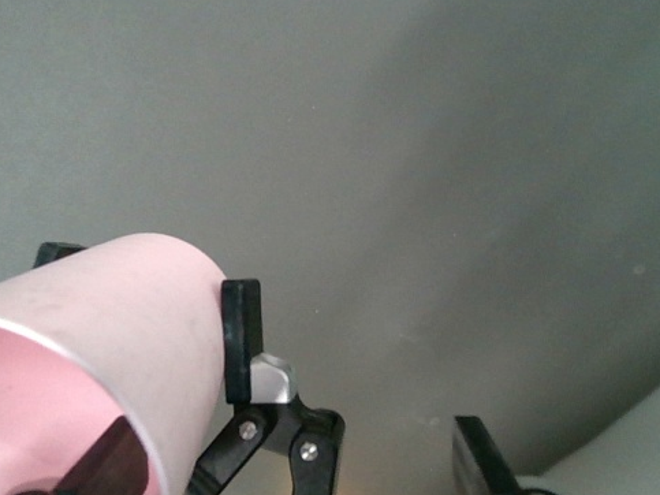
### From where this photo was taken, how far away is the cup at (x=89, y=328)?
around 123 mm

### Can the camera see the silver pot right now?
no

